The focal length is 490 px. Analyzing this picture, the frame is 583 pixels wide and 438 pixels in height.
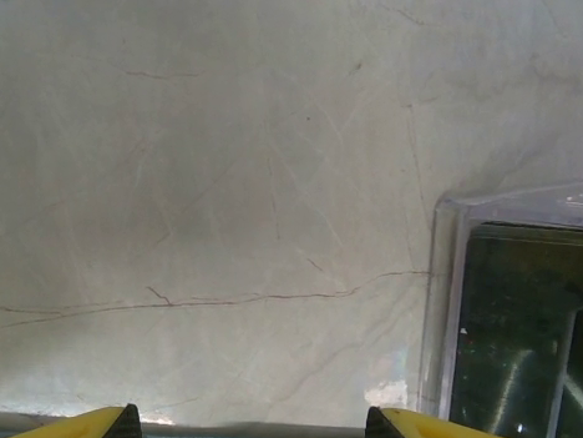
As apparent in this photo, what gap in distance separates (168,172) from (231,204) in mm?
18

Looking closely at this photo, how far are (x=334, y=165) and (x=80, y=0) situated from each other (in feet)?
0.247

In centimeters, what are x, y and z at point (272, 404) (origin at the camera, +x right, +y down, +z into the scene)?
(-0.6, 5.5, 14.2)

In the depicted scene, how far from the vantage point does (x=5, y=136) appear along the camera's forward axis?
0.304 ft

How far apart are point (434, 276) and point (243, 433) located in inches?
3.31

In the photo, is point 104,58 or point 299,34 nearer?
point 104,58

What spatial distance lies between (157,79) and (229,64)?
1.8 centimetres

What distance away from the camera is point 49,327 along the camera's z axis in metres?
0.103

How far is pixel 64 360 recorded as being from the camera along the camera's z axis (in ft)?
0.346

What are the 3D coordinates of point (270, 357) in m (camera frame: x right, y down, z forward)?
(-0.006, 0.040, 0.139)

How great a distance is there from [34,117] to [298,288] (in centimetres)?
8.1

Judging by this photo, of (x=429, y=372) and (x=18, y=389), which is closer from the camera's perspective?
(x=18, y=389)

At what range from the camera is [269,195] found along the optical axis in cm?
13.0

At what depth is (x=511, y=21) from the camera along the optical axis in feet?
0.568

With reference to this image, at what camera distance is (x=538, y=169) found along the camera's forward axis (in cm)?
19.8

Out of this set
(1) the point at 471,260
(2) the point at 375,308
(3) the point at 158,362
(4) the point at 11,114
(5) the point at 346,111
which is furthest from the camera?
(1) the point at 471,260

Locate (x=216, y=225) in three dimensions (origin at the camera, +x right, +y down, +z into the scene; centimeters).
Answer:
(-1.9, 0.2, 12.2)

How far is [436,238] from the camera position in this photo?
17.1cm

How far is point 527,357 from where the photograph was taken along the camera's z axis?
18.5cm

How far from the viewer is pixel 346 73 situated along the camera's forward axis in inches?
5.42

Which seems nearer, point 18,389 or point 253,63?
point 18,389

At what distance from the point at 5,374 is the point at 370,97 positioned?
11.7 cm

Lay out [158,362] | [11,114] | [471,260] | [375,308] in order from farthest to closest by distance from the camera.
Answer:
1. [471,260]
2. [375,308]
3. [158,362]
4. [11,114]
